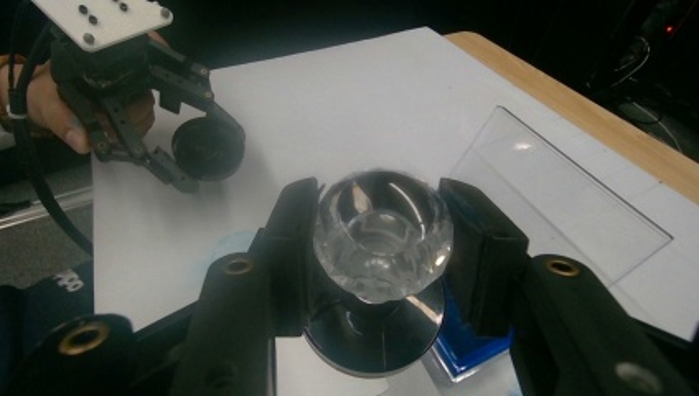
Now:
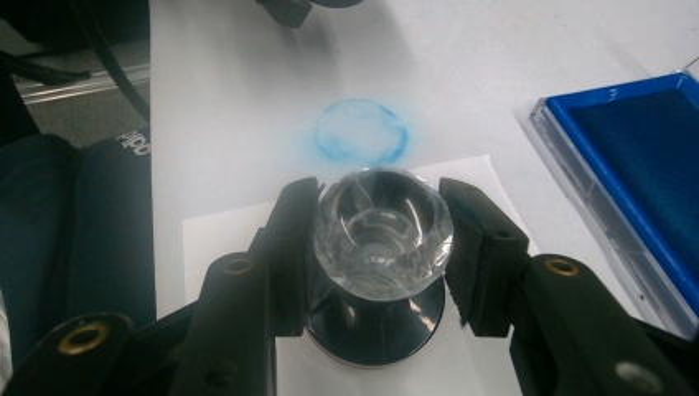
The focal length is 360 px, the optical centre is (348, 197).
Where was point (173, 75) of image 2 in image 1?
[107, 228]
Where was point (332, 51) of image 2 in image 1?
[225, 197]
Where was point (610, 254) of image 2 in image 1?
hidden
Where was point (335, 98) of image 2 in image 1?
[226, 232]
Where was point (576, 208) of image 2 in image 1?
hidden
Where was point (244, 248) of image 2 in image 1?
hidden
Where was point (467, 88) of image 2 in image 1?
hidden
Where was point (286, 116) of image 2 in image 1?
[189, 250]
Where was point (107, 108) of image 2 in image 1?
[48, 233]
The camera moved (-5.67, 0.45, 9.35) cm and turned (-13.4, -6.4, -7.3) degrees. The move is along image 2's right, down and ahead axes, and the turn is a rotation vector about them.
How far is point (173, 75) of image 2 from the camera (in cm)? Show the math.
Match in image 1: (107, 228)
Lens distortion: small
With the camera's turn undone = (107, 228) rotated by (13.4, 6.4, 7.3) degrees = (161, 117)
Disparity in y = 117 - 75 = 42 px
Pixels from centre = 117 - 197 = -80 px
Depth = (focal length * move down - pixels from centre * move ahead) / disparity = (360 * 0.45 - (-80) * 9.35) / 42 = (162 - (-748)) / 42 = 910 / 42 = 21.7 cm
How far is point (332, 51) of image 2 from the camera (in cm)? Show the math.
Match in image 1: (225, 197)
Lens distortion: small
With the camera's turn undone = (225, 197) rotated by (13.4, 6.4, 7.3) degrees = (272, 99)
Disparity in x = 272 - 332 = -60 px
Pixels from centre = 272 - 348 = -76 px
Depth = (focal length * move right - pixels from centre * move ahead) / disparity = (360 * (-5.67) - (-76) * 9.35) / (-60) = (-2041.2 - (-710.6)) / (-60) = -1330.6 / (-60) = 22.2 cm
